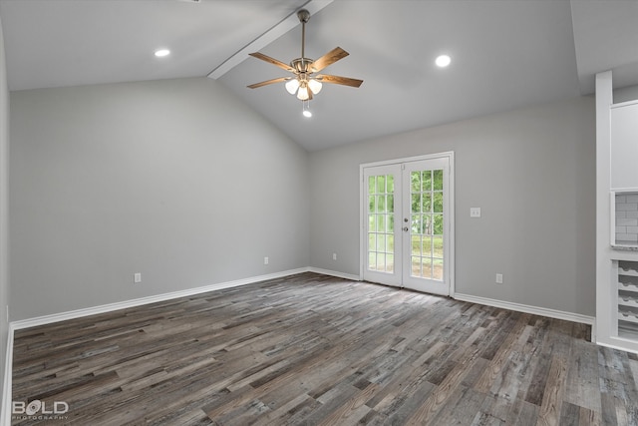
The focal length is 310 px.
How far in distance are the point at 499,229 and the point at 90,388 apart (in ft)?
14.7

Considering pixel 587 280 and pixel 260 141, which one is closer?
pixel 587 280

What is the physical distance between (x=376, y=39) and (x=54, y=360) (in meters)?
4.31

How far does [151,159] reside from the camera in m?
4.26

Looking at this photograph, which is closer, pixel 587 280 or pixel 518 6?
pixel 518 6

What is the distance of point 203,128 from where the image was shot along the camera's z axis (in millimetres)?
4770

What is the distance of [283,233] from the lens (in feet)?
19.3

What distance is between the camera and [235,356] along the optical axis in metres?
2.67

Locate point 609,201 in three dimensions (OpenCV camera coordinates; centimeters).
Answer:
(265, -11, 282)

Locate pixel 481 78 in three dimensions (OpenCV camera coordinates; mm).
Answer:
(1869, -1543, 3545)

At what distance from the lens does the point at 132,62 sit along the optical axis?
3.41 meters

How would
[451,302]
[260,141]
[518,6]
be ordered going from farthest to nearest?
[260,141] → [451,302] → [518,6]

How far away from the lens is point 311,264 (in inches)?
251

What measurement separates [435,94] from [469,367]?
3155mm

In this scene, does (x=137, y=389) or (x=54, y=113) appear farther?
(x=54, y=113)

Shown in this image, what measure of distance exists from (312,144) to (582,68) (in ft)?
13.3

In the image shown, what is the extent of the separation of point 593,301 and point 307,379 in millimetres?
3261

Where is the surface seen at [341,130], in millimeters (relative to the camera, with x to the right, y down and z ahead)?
(384, -1417, 5297)

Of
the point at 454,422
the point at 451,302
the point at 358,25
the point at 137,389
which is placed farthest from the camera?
the point at 451,302

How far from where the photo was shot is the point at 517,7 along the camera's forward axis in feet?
8.79

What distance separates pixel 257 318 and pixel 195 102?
330 cm

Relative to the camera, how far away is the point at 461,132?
4.33m

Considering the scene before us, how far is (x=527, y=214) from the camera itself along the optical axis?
149 inches
